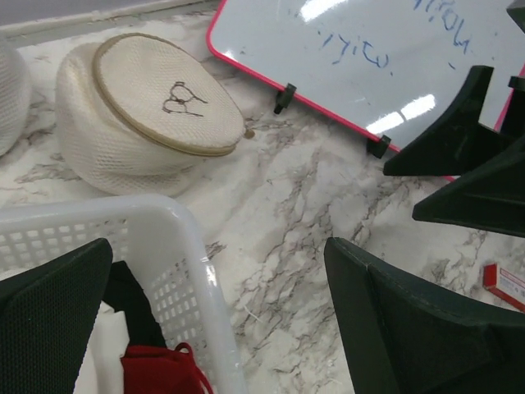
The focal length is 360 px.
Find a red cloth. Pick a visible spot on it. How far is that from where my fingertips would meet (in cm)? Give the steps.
Where the fingertips would meet: at (217, 245), depth ≈ 14.9 cm
Red cloth: at (162, 371), depth ≈ 24.2 cm
Ahead = object depth - fingertip depth = 24.2 - 14.9 = 9.3 cm
Right of the fingertips ≈ -4.2 cm
Down from the fingertips ≈ 9.8 cm
Straight-line distance = sqrt(ahead^2 + right^2 + down^2) = sqrt(9.3^2 + (-4.2)^2 + 9.8^2) = 14.1 cm
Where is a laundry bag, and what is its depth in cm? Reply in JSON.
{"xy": [150, 118], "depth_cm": 29.5}
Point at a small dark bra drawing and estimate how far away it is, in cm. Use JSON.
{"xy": [174, 106], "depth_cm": 34.0}
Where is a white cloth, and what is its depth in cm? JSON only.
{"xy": [111, 344], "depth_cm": 24.9}
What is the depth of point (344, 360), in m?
0.371
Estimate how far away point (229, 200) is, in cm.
41.1
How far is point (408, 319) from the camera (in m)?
0.081
